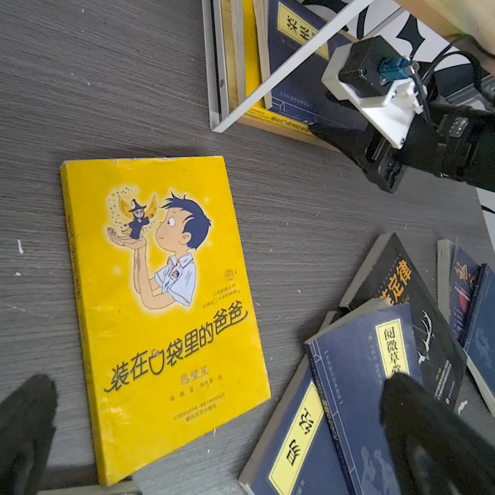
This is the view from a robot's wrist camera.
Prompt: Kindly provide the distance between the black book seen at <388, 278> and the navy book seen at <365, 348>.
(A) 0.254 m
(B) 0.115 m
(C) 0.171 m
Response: B

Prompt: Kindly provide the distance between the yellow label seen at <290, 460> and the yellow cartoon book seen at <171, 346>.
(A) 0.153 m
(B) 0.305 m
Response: A

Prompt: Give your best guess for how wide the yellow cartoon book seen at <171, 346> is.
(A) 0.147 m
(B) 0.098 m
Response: A

